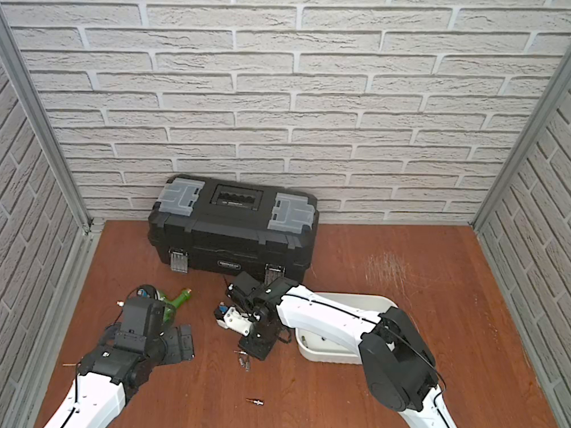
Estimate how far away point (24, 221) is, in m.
0.95
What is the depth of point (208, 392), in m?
0.90
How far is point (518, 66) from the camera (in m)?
0.91
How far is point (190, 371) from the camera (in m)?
0.94
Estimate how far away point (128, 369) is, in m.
0.56
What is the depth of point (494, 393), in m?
0.90
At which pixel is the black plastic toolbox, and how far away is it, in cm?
(214, 225), 98.5 cm
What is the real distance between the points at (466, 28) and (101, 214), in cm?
104.7
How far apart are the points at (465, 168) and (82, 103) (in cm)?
99.7
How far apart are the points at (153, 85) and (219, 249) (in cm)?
40.3
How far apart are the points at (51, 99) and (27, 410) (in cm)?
70.8
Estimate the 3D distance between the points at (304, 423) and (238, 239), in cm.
43.5
